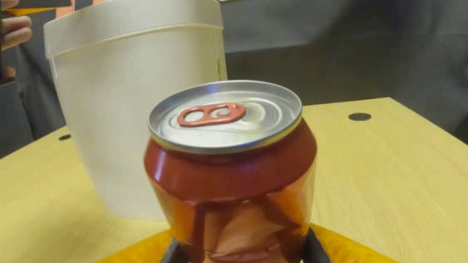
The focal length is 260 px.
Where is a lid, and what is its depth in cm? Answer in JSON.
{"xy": [229, 116], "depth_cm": 8.9}
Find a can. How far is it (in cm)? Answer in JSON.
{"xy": [229, 160], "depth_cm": 7.7}
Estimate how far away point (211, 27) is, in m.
0.311
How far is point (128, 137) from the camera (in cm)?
27.2
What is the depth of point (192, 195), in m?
0.078
